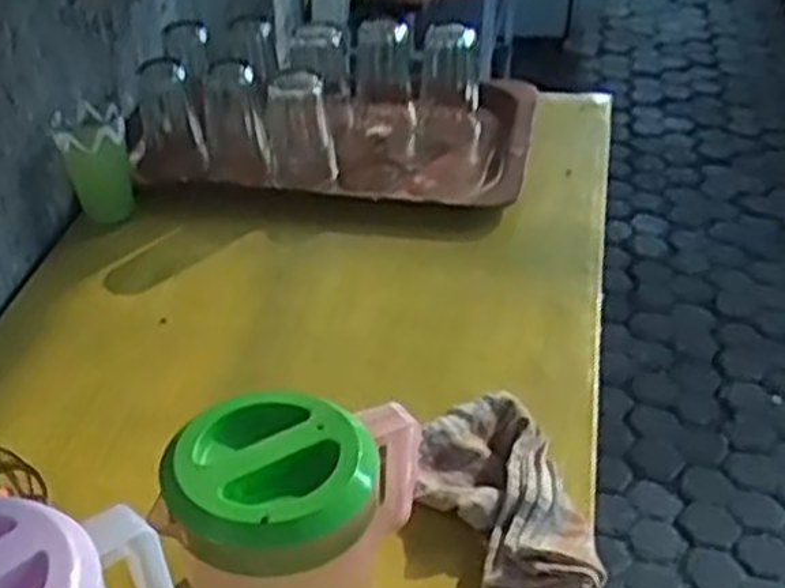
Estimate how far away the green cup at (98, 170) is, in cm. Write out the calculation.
Edges: (85, 100), (102, 225)
Physical span ≈ 14.0 cm
Span in the image = √((102 - 85)² + (225 - 100)²) = 126 px
Focal length ≈ 990 px
Depth = focal length × physical span / span in the image = 990 × 14.0 / 126 = 110.0 cm
